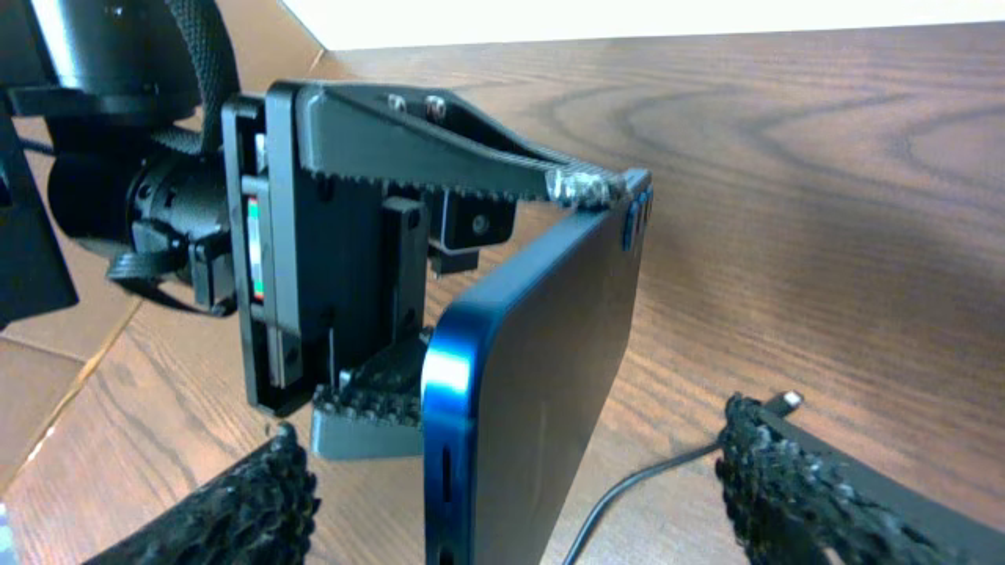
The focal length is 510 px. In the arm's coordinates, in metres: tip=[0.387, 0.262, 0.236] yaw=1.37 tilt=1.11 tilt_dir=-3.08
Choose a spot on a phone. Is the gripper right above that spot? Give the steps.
Phone: at (531, 331)
Where the gripper would land: (530, 485)
Error right in the image ~ 0.018 m
Error up in the image ~ 0.011 m
Image right, in the arm's axes = (cos(yaw), sin(yaw)) = (cos(1.37), sin(1.37)) = (0.199, 0.980)
Image up, in the arm's axes = (-sin(yaw), cos(yaw)) = (-0.980, 0.199)
Move = error right * image right + error up * image up = 0.018 * (0.199, 0.980) + 0.011 * (-0.980, 0.199) = (-0.007, 0.020) m
Target = tip + move = (0.387, 0.262) + (-0.007, 0.020) = (0.380, 0.282) m
Length of the move = sqrt((-0.007)**2 + 0.020**2) = 0.021 m
Lined up (within 0.02 m)? 0.021 >= 0.02, so no
